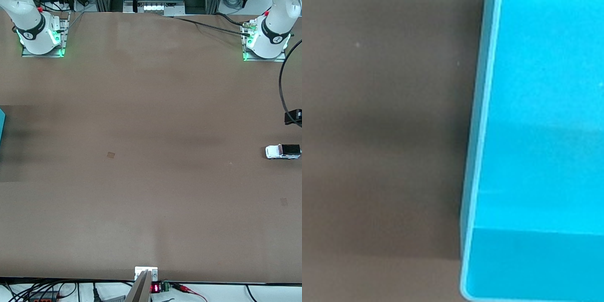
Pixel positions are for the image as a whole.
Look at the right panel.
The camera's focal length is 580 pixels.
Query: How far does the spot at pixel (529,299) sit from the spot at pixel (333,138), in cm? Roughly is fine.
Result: approximately 22 cm
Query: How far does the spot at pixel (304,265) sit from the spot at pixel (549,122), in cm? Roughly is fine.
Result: approximately 28 cm
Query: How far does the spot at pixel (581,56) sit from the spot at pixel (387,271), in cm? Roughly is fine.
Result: approximately 28 cm
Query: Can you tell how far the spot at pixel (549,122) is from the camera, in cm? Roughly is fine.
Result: approximately 53 cm
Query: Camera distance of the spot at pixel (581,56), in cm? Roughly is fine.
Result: approximately 51 cm
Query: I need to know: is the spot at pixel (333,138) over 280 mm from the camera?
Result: yes
